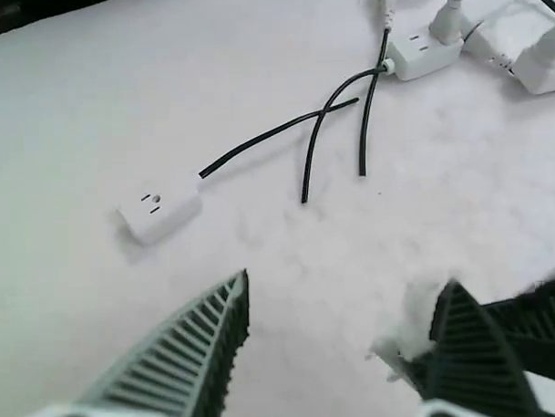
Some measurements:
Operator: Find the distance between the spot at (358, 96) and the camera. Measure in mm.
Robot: approx. 303 millimeters
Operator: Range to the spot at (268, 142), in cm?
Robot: approx. 30 centimeters
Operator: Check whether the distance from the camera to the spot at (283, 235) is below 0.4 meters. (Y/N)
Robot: Y
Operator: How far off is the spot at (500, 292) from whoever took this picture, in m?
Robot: approx. 0.24 meters
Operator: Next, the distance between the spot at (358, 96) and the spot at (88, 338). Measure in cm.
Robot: approx. 24 centimeters
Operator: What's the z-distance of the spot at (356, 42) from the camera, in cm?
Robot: approx. 32 centimeters
